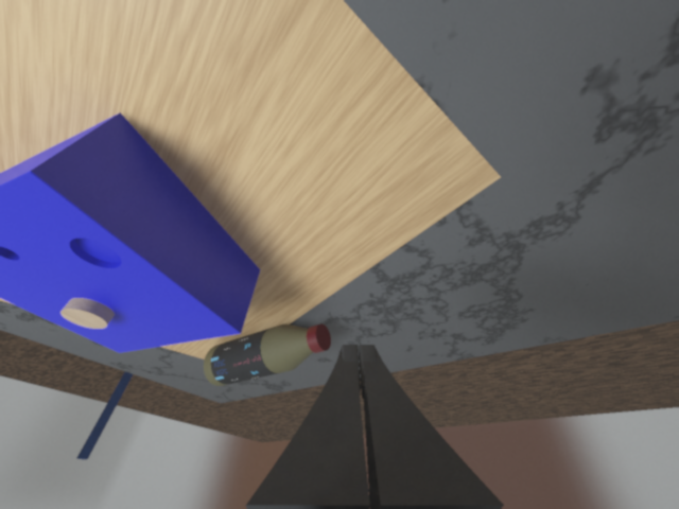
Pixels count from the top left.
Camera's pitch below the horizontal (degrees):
43
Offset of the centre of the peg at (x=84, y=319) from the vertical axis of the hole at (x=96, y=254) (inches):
2.9
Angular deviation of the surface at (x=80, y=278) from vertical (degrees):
90
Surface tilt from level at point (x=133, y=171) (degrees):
90
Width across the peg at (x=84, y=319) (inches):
1.1
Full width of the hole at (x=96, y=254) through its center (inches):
1.0
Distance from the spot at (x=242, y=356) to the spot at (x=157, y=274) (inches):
7.6
